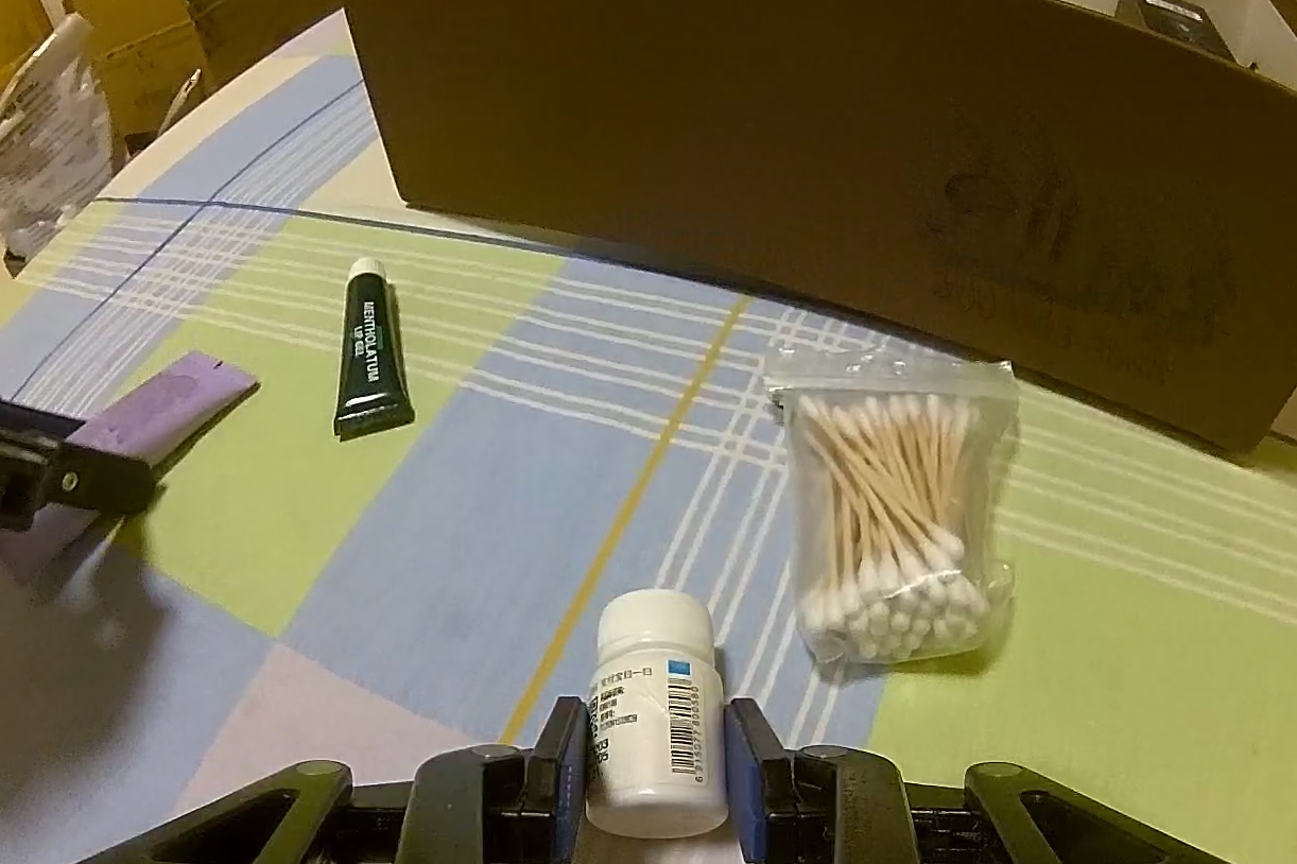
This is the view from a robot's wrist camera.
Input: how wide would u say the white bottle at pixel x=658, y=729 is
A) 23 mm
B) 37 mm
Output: A
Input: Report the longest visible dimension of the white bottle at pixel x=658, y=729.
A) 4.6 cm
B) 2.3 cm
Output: A
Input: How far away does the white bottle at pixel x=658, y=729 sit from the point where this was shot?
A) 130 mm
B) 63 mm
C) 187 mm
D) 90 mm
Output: A
